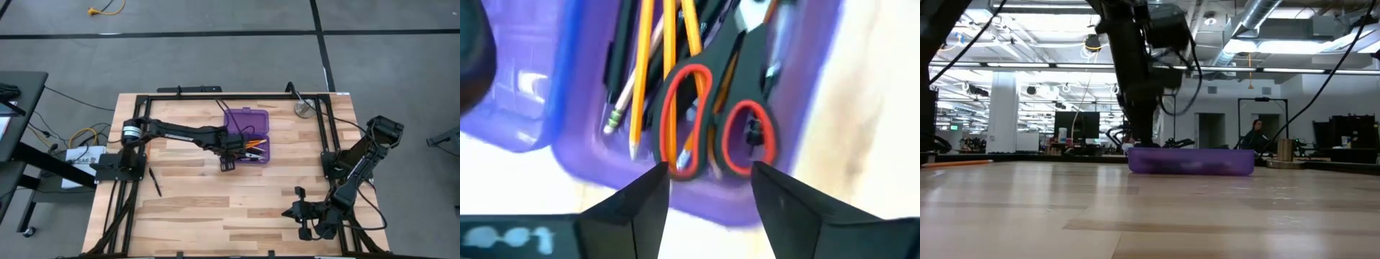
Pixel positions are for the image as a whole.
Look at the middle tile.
I'd like the distance from the camera to the scissors located at (720,123). Roughly is fine. Don't use digits.
thirteen centimetres
Say how far the surface at (845,120) is from the scissors located at (720,123). Roughly is fine. Don't use digits.
eight centimetres
Give me the range from the camera to the surface at (838,27). Roughly is fine. Don't use digits.
fourteen centimetres
Estimate depth: the surface at (845,120). Roughly is fine. Don't use digits.
fourteen centimetres
In the actual world, the surface at (797,168) is how far from the surface at (505,178)? Roughly is fine. Don't use digits.
twenty-three centimetres
For the surface at (752,96) and the surface at (505,178), whose distance to the camera is larger?
the surface at (505,178)
Depth to the surface at (797,168), please. Roughly is fine. Don't use digits.
fifteen centimetres
How much distance separates the camera from the surface at (632,37)? Roughly is fine. Don't use digits.
sixteen centimetres
